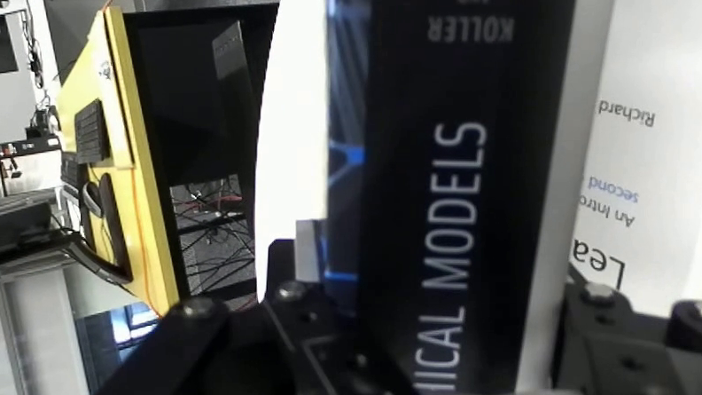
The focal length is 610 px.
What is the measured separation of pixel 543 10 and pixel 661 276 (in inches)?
5.82

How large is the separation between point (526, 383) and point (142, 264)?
3.978ft

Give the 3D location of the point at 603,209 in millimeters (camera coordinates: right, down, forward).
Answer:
(90, 4, 230)

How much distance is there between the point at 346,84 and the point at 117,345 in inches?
158.45

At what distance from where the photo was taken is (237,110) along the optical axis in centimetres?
136.8

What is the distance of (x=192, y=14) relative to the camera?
1179 millimetres

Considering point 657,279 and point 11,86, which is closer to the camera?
point 657,279

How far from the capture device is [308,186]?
518 millimetres

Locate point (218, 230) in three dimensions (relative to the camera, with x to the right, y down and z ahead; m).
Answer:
(-0.556, 0.137, 2.496)

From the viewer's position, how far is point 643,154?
0.702 ft

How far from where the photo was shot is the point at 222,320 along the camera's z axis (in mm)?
116

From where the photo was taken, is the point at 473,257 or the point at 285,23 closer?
the point at 473,257

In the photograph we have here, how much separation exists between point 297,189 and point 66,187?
5.476 feet

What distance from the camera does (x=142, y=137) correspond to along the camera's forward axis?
3.543 feet

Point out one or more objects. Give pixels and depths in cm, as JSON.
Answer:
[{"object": "dark book", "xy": [473, 76], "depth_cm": 10.5}, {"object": "white book", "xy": [687, 173], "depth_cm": 20.7}]

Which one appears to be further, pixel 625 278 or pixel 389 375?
pixel 625 278

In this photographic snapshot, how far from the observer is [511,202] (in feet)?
0.38

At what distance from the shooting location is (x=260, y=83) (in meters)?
1.29
